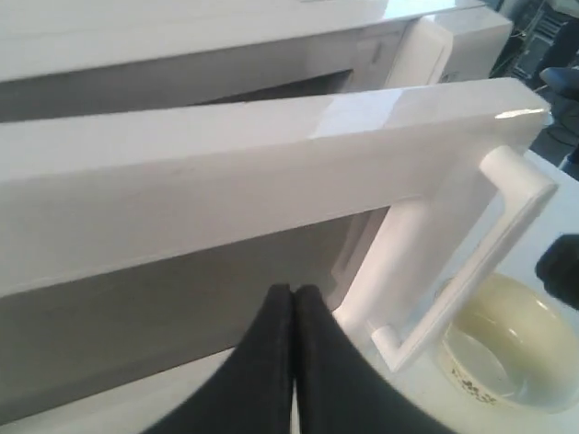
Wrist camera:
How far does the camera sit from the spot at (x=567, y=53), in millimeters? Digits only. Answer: 1808
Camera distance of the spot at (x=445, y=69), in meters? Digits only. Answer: 0.268
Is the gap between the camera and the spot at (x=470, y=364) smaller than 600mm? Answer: yes
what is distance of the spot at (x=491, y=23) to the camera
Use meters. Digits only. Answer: 0.284
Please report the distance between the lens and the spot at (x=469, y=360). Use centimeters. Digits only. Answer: 40.1
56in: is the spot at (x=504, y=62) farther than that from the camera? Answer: yes
